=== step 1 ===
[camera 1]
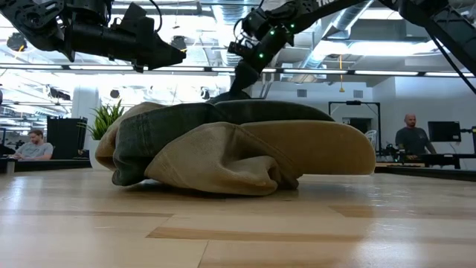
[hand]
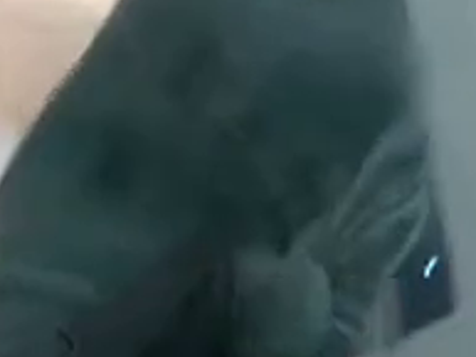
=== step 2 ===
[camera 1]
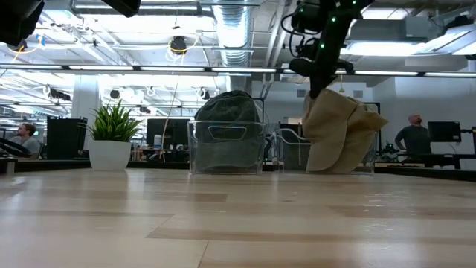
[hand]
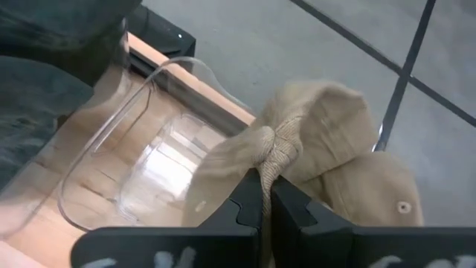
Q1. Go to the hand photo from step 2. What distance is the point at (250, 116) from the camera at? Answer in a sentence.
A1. The point at (250, 116) lies at roughly 324mm from the camera.

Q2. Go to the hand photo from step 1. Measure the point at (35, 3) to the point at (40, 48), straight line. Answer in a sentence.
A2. Going straight from the point at (35, 3) to the point at (40, 48) covers 20mm.

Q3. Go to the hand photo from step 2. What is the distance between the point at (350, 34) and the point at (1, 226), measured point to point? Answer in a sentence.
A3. Measured in 3D, the distance from the point at (350, 34) to the point at (1, 226) is 1879mm.

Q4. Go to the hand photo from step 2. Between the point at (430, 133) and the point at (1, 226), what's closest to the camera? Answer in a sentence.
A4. In the comparison between the point at (430, 133) and the point at (1, 226), the closer to the camera is the point at (1, 226).

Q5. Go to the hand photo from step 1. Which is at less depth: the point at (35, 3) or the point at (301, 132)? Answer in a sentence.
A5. Looking at the point at (35, 3) and the point at (301, 132), what sits nearer the lens is the point at (301, 132).

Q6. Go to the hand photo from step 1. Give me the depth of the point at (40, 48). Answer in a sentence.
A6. Along the camera's viewing axis, the point at (40, 48) is 327mm out.

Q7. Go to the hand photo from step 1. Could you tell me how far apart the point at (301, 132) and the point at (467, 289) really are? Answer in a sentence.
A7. The real-world distance between the point at (301, 132) and the point at (467, 289) is approximately 1295mm.

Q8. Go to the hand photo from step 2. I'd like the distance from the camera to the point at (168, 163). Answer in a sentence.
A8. The distance between the lens and the point at (168, 163) is 298mm.

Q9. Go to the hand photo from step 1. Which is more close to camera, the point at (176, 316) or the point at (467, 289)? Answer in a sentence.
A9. In the depth comparison of the point at (176, 316) and the point at (467, 289), the closer one is the point at (176, 316).

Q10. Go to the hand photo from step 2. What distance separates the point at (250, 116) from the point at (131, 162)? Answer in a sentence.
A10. The point at (250, 116) and the point at (131, 162) sit about 159mm from each other.

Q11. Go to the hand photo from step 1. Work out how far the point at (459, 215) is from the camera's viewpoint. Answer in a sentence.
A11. The estimated depth of the point at (459, 215) from the camera is 1383mm.

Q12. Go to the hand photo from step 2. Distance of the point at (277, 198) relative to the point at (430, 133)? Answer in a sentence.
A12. In the real scene, the point at (430, 133) and the point at (277, 198) are separated by 1920mm, point to point.

